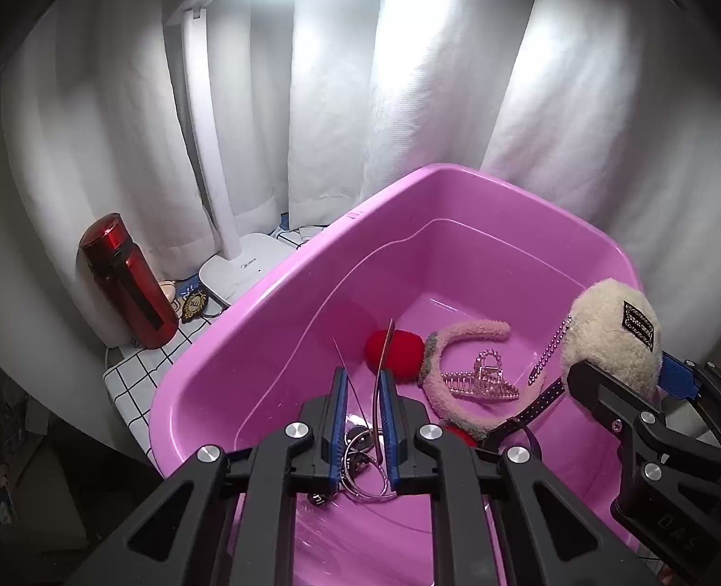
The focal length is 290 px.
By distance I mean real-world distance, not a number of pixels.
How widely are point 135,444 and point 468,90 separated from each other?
1.759 ft

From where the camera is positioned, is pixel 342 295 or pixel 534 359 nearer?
pixel 342 295

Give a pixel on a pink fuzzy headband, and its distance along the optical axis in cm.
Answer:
(461, 337), 33.9 cm

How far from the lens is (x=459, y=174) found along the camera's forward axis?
0.915 ft

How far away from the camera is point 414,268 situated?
0.33 meters

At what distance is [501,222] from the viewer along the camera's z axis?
284 millimetres

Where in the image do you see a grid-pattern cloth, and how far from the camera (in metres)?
(139, 370), 0.288 metres

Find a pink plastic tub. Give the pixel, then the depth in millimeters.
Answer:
(410,197), 248 millimeters

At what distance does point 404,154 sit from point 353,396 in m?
0.25

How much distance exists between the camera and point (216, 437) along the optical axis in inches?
4.92

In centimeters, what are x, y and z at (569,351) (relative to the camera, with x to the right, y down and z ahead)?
(9.5, 2.6, 10.4)

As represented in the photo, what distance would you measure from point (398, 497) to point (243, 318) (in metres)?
0.22

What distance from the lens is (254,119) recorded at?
342 millimetres

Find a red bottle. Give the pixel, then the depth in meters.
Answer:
[125,281], 0.242 meters

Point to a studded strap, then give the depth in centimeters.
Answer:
[536, 408], 22.4 centimeters

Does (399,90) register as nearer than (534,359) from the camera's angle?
Yes

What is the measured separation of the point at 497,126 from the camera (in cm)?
23.8

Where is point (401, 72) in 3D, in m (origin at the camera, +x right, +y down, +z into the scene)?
(0.036, -0.196, 0.198)

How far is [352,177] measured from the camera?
438 mm

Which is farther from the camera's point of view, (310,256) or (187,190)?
(187,190)

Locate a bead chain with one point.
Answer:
[548, 351]

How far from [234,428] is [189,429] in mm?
47

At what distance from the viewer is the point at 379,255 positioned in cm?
24.3
